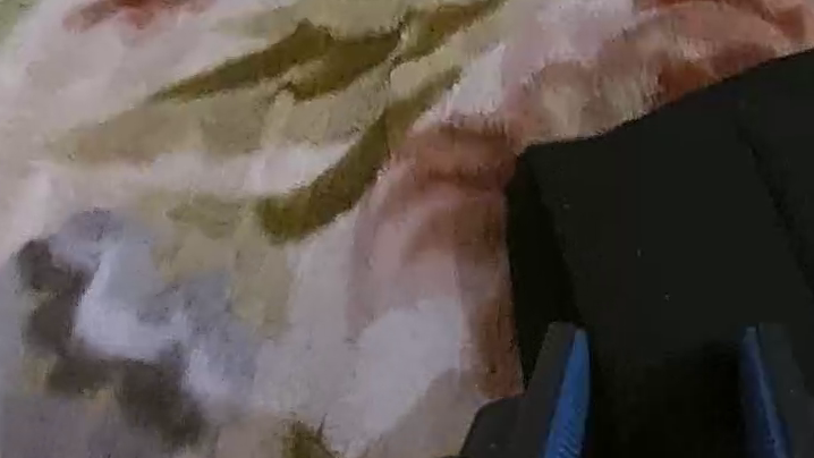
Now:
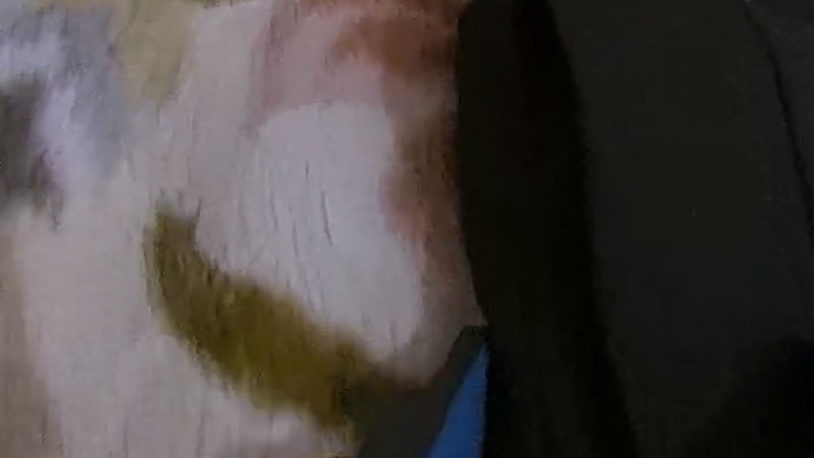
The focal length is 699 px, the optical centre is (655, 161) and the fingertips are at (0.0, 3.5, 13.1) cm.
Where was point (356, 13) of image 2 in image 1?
[425, 210]
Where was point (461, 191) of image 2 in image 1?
[526, 354]
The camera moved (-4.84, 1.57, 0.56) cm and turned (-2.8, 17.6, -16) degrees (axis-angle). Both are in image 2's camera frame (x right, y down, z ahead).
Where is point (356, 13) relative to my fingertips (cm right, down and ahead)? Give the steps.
Same point in image 1: (425, 210)
Lens distortion: large, but it has little effect on this depth
Corrected for the turn = (425, 210) rotated by (2.8, -17.6, 16) degrees = (153, 71)
Parallax in x = 153 - 356 = -203 px
Pixels from centre = 153 - 655 = -502 px
Depth = (focal length * move right - pixels from centre * move ahead) / parallax = (699 * (-4.84) - (-502) * 0.56) / (-203) = (-3383.16 - (-281.12)) / (-203) = -3102.04 / (-203) = 15.3 cm
Right of the camera ≈ -7.1 cm
Down from the camera ≈ -3.5 cm
From the fingertips = (right, down, depth) - fingertips = (-7.1, -3.5, 15.3) - (0.0, 3.5, 13.1) = (-7.1, -7.0, 2.2) cm
Between the fingers? no
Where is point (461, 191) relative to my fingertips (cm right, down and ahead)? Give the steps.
Same point in image 1: (526, 354)
Lens distortion: small
Corrected for the turn = (526, 354) rotated by (2.8, -17.6, 16) degrees = (236, 260)
Parallax in x = 236 - 461 = -225 px
Pixels from centre = 236 - 655 = -419 px
Depth = (focal length * move right - pixels from centre * move ahead) / parallax = (699 * (-4.84) - (-419) * 0.56) / (-225) = (-3383.16 - (-234.64)) / (-225) = -3148.52 / (-225) = 14.0 cm
Right of the camera = (x - centre x) * depth / focal length = (461 - 655) * 14.0 / 699 = -3.9 cm
Down from the camera = (y - centre y) * depth / focal length = (191 - 161) * 14.0 / 699 = 0.6 cm
From the fingertips = (right, down, depth) - fingertips = (-3.9, 0.6, 14.0) - (0.0, 3.5, 13.1) = (-3.9, -2.9, 0.9) cm
Between the fingers? no
